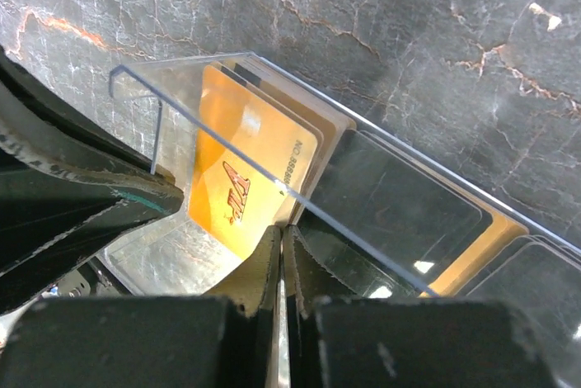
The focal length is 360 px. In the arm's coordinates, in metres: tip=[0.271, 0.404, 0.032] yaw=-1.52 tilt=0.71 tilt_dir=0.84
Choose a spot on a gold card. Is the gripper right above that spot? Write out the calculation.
Gold card: pixel (235, 200)
Where the gripper would land: (303, 215)
Offset right in the picture: about -0.027 m
Offset up in the picture: about 0.007 m
Picture right, in the arm's axes = (cos(yaw), sin(yaw)) = (cos(-1.52), sin(-1.52)) = (0.051, -0.999)
Picture up, in the arm's axes = (-sin(yaw), cos(yaw)) = (0.999, 0.051)
Move = offset right * picture right + offset up * picture up = -0.027 * (0.051, -0.999) + 0.007 * (0.999, 0.051) = (0.006, 0.027) m
Goal = tip + move = (0.271, 0.404) + (0.006, 0.027) = (0.277, 0.431) m
Length of the move = sqrt(0.006^2 + 0.027^2) = 0.028 m
Lined up (within 0.02 m)? 0.028 >= 0.02, so no
